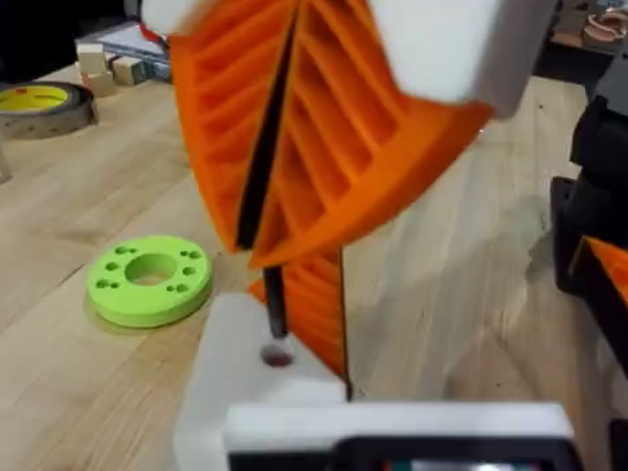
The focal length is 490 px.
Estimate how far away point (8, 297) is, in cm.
36.3
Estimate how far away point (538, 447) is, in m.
0.08
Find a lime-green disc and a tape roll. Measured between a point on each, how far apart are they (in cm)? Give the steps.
Lime-green disc: at (150, 275), depth ≈ 39.3 cm
Tape roll: at (34, 109), depth ≈ 57.5 cm
Gap across the image ≈ 27.7 cm
Depth gap = 57.5 − 39.3 = 18.2 cm
Total distance = √(gap across the image² + depth gap²) = √(27.7² + 18.2²) = 33.1 cm
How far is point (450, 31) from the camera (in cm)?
8.9
